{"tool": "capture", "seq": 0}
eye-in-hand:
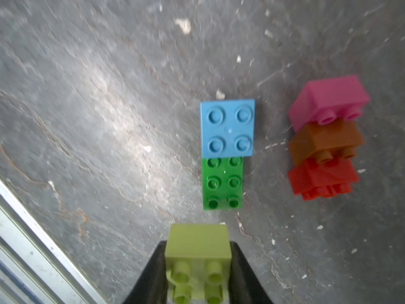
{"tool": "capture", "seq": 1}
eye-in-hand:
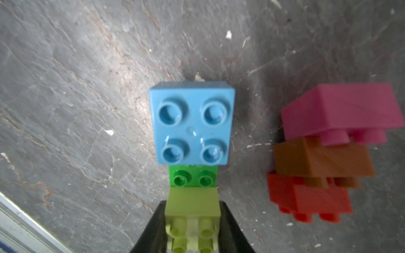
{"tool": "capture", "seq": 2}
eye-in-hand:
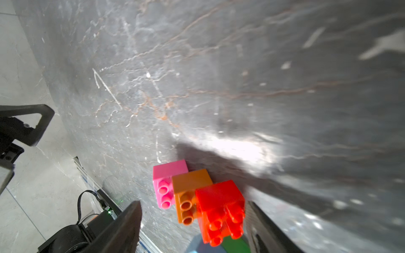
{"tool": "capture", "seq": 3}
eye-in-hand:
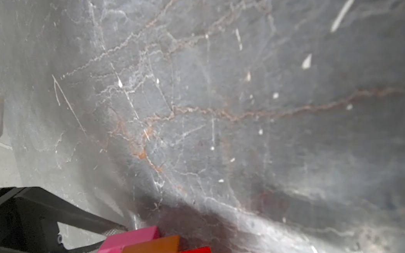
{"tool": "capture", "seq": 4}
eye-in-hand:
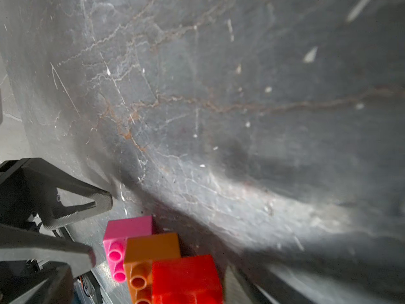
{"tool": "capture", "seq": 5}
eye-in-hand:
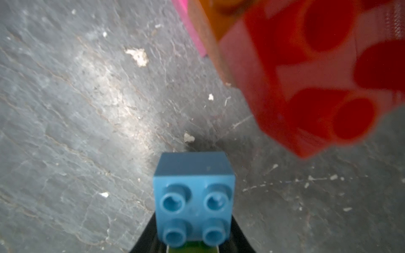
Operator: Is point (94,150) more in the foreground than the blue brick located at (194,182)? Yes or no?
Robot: no
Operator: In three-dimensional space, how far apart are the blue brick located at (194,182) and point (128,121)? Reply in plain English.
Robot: approx 2.2 inches
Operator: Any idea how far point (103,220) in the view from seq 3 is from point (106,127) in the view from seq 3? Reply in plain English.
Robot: Estimated: 2.4 inches.
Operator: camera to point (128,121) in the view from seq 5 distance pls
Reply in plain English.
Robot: It's roughly 3.4 inches from the lens.
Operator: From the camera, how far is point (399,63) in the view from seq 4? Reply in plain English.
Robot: 2.2 inches, roughly.
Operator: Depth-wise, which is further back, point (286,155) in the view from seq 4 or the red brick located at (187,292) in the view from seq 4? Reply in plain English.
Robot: I think the red brick located at (187,292) in the view from seq 4.
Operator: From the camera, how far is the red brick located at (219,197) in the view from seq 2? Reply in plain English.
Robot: It's 3.9 inches away.
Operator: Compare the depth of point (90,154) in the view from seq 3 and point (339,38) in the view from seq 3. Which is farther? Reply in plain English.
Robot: Probably point (90,154) in the view from seq 3.
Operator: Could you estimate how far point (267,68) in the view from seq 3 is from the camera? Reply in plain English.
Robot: I'd say 3.3 inches.
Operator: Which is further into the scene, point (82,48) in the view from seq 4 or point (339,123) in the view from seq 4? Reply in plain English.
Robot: Probably point (82,48) in the view from seq 4.
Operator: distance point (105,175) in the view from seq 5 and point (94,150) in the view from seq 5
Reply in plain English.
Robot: Around 0.7 inches.
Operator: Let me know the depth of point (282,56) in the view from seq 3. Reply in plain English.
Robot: The depth is 3.1 inches.
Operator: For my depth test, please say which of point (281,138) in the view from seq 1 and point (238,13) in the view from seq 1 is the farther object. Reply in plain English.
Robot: Point (281,138) in the view from seq 1 is the more distant one.
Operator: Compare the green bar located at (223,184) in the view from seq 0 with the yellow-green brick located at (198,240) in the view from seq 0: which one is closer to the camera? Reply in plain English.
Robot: the yellow-green brick
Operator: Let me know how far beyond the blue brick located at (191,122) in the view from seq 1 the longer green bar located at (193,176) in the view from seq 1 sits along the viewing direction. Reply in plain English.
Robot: 1.4 inches more distance.
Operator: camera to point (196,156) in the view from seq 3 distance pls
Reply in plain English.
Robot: 4.6 inches, roughly.
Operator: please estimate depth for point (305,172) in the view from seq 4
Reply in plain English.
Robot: About 3.0 inches.
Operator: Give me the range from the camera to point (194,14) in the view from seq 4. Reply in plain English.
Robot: 3.2 inches or so.
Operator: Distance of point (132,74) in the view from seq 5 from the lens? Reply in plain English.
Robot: Point (132,74) in the view from seq 5 sits about 3.1 inches away.
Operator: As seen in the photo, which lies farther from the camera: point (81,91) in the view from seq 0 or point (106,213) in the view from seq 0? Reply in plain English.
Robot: I think point (106,213) in the view from seq 0.
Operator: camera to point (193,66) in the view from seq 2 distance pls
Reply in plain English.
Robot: It's about 3.9 inches away.
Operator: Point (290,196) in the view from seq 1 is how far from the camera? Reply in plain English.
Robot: 3.4 inches.
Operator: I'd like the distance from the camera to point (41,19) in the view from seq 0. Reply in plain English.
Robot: Looks like 4.6 inches.
